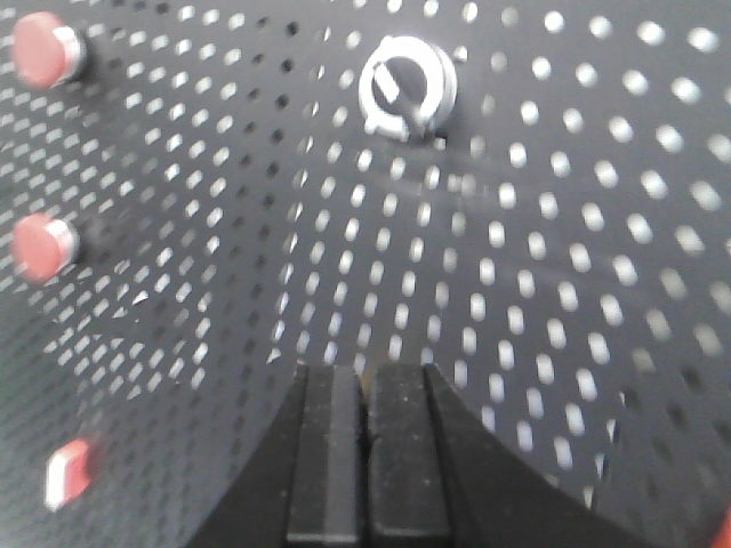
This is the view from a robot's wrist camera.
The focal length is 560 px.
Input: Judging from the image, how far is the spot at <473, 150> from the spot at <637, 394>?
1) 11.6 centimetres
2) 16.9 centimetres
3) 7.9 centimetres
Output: 1
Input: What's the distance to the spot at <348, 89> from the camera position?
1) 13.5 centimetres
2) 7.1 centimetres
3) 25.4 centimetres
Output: 3
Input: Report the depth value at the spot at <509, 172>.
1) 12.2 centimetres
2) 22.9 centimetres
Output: 2
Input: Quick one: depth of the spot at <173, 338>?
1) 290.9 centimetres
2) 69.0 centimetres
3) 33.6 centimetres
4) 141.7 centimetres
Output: 3
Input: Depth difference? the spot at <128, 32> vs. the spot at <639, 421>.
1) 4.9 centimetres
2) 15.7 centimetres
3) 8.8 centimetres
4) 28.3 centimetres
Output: 3
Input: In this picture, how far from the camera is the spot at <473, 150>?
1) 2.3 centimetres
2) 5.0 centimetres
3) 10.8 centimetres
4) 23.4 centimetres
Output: 4
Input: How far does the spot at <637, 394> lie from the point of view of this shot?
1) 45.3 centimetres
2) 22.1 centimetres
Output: 2
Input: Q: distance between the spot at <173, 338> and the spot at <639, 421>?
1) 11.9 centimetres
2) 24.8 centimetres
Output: 2
